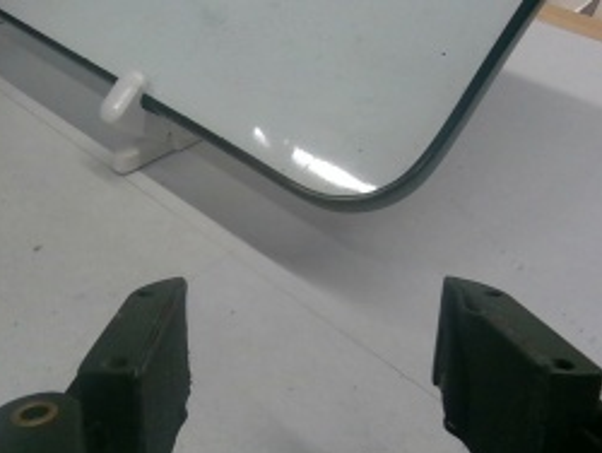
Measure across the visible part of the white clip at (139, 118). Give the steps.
Physical span ≈ 3.6 cm
Endpoints: (120, 76), (157, 157)
Span in pixels = √((157 − 120)² + (157 − 76)²) = 89 px
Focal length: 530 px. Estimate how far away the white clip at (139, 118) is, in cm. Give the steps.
Distance from the camera = focal length × physical span / span in pixels = 530 × 3.6 / 89 = 21.4 cm
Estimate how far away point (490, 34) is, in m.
0.153
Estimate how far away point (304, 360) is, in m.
0.165
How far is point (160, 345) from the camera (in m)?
0.081
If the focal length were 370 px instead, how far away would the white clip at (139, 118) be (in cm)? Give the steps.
Distance from the camera = focal length × physical span / span in pixels = 370 × 3.6 / 89 = 15.0 cm
